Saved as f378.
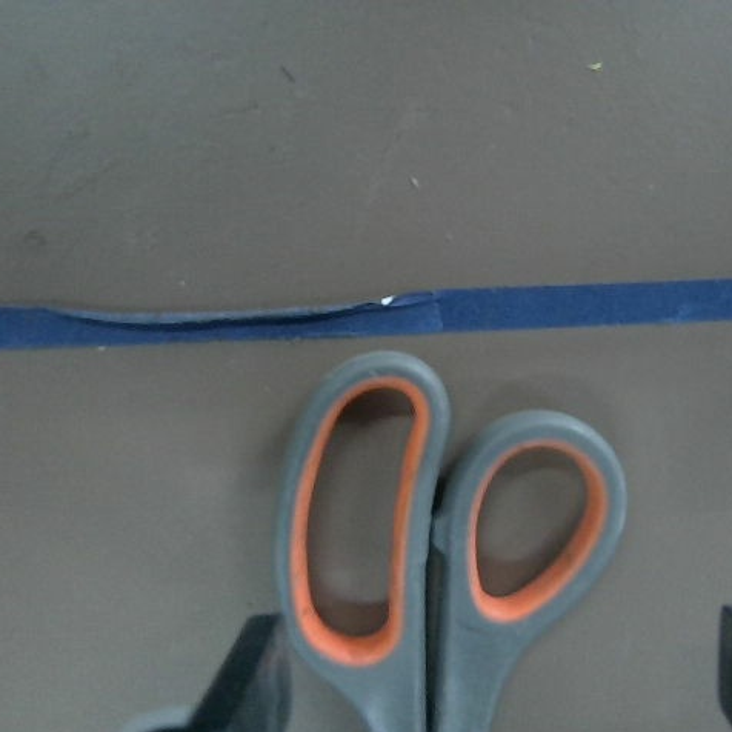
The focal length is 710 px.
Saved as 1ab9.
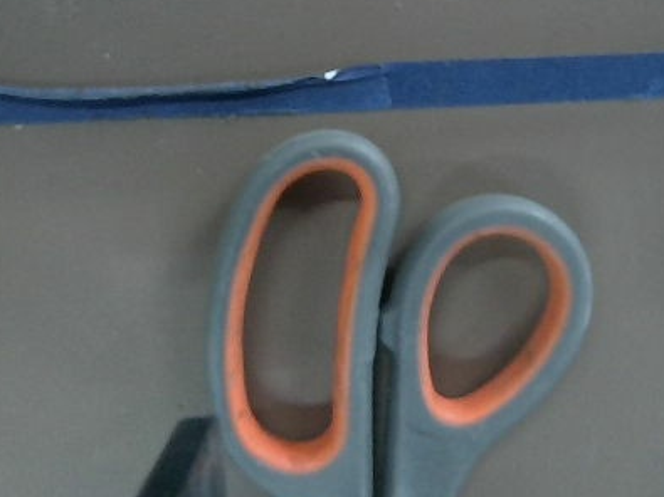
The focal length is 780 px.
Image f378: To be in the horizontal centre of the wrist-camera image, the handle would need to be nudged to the left.
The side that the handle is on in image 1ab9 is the right.
